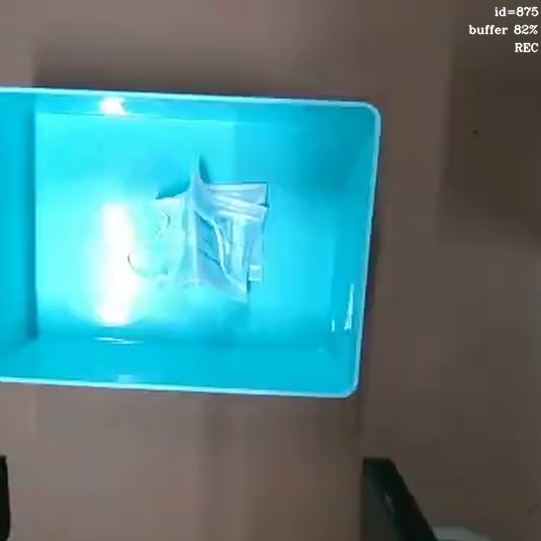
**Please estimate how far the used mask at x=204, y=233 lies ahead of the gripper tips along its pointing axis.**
approximately 40.7 centimeters

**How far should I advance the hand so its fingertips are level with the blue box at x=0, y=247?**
approximately 36.7 centimeters

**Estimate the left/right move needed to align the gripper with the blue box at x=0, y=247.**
18.9 centimeters left

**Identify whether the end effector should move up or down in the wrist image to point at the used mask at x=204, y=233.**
up

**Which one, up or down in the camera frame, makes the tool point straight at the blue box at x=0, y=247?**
up

